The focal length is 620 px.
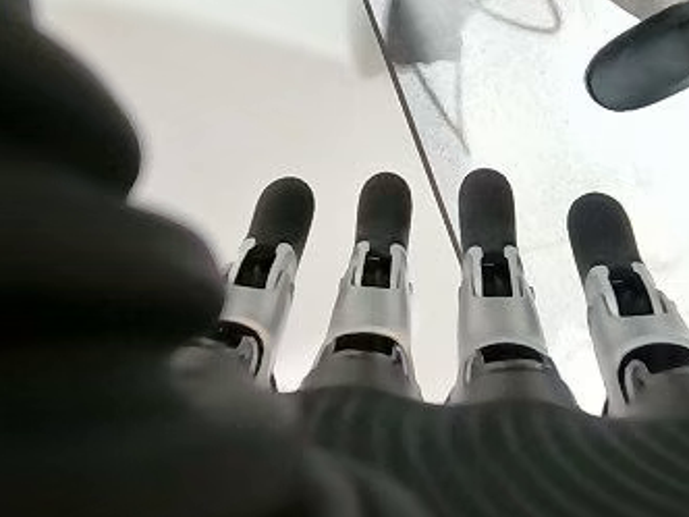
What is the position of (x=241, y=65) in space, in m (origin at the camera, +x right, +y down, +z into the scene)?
(-0.056, -0.106, 0.332)

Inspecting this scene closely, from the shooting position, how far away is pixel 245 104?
0.33m

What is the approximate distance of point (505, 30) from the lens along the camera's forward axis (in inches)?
20.54

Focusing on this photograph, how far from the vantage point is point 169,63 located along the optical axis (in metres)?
0.28

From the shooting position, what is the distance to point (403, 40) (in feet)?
1.82

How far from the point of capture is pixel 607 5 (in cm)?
48.9

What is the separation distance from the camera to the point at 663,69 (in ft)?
1.52

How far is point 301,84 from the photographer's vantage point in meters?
0.38

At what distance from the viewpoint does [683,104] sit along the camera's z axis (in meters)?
0.49

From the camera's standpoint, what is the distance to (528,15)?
20.15 inches

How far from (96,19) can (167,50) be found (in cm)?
4.0

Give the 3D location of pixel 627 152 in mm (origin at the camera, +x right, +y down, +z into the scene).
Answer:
(248, -93, 520)

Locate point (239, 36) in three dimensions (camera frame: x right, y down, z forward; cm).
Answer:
(-5.8, -12.3, 33.5)
